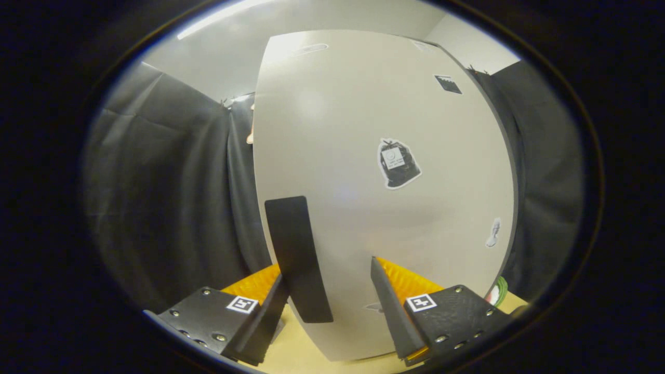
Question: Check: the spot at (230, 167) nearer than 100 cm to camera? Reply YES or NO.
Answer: YES

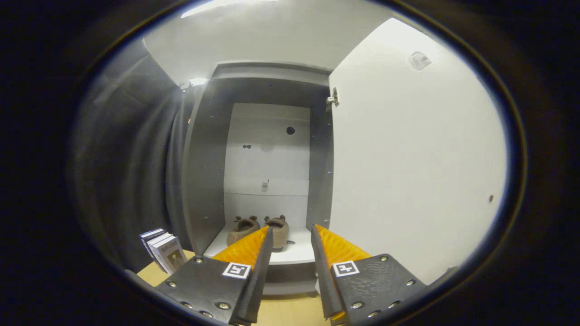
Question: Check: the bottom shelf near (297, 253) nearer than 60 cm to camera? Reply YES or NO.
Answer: YES

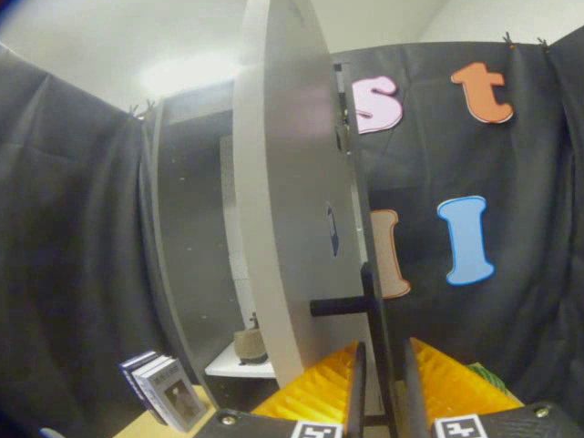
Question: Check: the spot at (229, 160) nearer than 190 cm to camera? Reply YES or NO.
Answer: YES

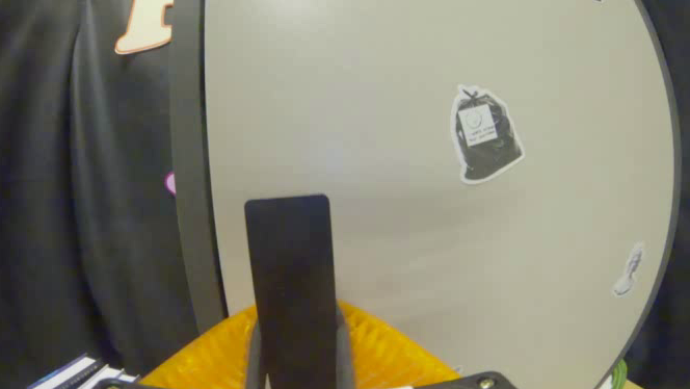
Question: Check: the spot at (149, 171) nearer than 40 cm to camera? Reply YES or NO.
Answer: NO

